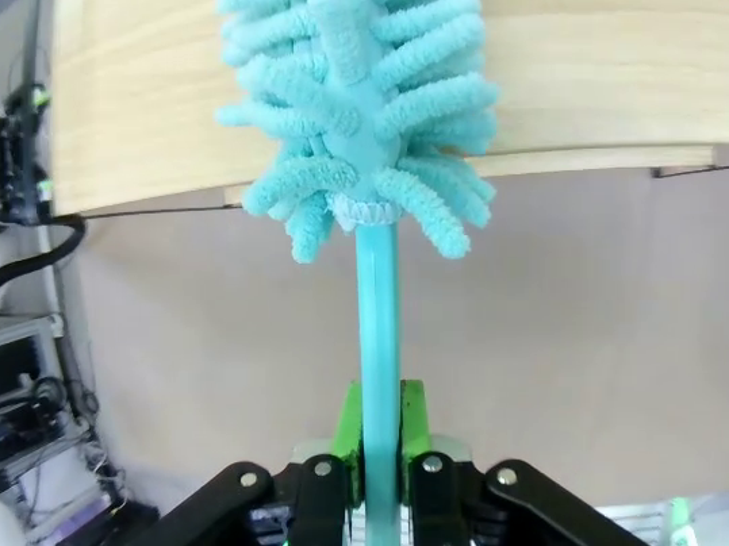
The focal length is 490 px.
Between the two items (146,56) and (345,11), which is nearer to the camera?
(345,11)

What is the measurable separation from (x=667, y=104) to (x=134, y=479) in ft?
7.851

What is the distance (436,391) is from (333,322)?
0.145 metres

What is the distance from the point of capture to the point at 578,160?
16.5 centimetres

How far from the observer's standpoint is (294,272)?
1.887 feet

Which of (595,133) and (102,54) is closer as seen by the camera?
(595,133)

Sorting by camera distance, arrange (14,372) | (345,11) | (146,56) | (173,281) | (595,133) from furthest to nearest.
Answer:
1. (14,372)
2. (173,281)
3. (146,56)
4. (595,133)
5. (345,11)

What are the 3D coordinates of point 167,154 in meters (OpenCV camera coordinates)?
(-0.089, -0.054, 0.204)

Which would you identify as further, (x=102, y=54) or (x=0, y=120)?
(x=0, y=120)

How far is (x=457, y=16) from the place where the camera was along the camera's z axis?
0.096 m

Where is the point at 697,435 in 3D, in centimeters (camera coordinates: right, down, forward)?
(39.7, 19.4, 46.3)

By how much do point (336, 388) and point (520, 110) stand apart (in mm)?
477

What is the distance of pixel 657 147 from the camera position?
152 millimetres

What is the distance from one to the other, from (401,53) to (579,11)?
10.0 centimetres

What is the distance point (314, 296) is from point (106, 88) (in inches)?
15.35

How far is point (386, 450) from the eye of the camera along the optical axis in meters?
0.116

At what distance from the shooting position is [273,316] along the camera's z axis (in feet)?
1.947

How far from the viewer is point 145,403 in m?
0.687

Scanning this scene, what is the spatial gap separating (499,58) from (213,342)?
0.558m

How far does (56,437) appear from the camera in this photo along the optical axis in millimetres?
1803

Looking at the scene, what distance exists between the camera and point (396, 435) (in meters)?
0.117

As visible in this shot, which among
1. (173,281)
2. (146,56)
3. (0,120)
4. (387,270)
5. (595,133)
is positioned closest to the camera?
(387,270)

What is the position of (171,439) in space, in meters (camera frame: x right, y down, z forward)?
(-0.298, 0.259, 0.685)
